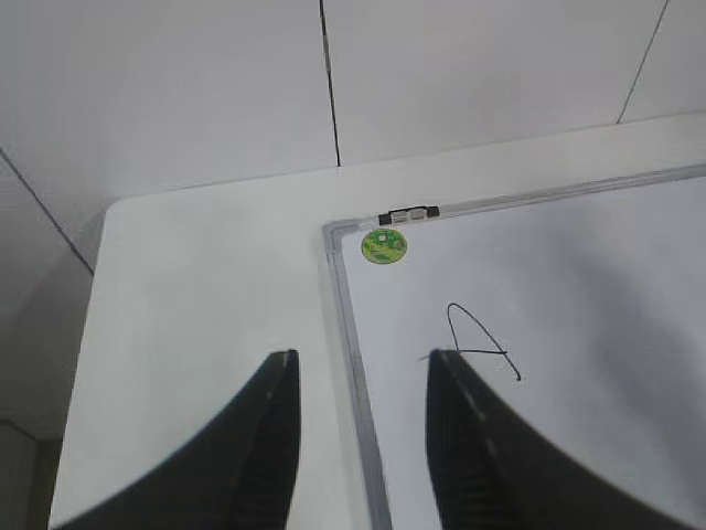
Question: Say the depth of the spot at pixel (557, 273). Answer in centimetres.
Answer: Roughly 58.5 centimetres.

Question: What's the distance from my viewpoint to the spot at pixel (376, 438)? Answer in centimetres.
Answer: Roughly 48.6 centimetres.

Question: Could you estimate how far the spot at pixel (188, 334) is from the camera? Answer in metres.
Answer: Roughly 0.566 metres.

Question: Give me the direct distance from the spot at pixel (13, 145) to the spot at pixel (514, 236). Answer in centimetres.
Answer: Roughly 56.8 centimetres.

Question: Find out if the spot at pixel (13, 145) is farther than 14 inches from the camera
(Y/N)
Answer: Y.

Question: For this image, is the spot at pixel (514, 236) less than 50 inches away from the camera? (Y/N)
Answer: Y.

